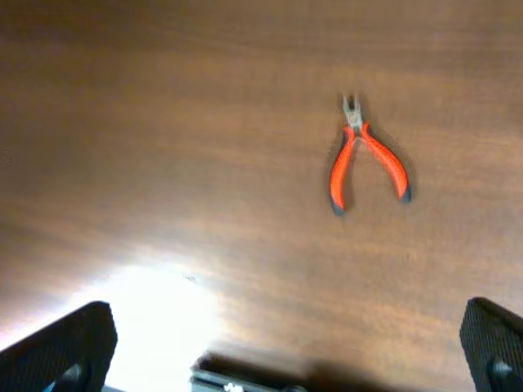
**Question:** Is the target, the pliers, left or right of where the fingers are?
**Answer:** right

